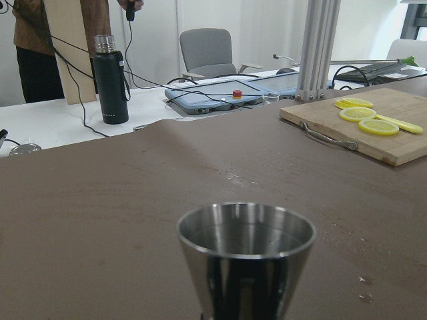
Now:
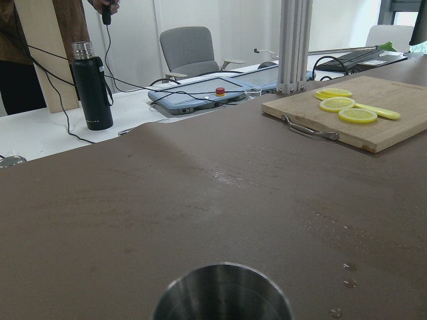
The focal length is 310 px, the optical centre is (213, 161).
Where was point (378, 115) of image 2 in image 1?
[400, 128]
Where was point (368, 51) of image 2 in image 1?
[389, 64]
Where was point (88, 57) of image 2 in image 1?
[109, 50]
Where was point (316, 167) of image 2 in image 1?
[333, 176]
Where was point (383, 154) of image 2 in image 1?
[403, 168]
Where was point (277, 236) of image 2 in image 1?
hidden
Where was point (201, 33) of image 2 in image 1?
[221, 35]
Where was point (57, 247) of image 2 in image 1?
[67, 237]
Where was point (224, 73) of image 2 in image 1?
[242, 76]
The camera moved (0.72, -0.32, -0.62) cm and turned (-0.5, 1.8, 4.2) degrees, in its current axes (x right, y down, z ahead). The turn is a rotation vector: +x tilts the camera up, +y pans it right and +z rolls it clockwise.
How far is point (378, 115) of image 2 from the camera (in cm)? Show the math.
In image 1: (400, 128)
Lens distortion: small
Corrected for the turn = (400, 128) rotated by (0.5, -1.8, -4.2) degrees = (384, 113)
Disparity in x = 384 - 378 = 6 px, too small to triangulate
Depth: about 51.3 cm
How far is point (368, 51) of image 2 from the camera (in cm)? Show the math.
In image 1: (389, 64)
Lens distortion: small
Corrected for the turn = (389, 64) rotated by (0.5, -1.8, -4.2) degrees = (369, 51)
Disparity in x = 369 - 368 = 1 px, too small to triangulate
Depth: about 150.1 cm
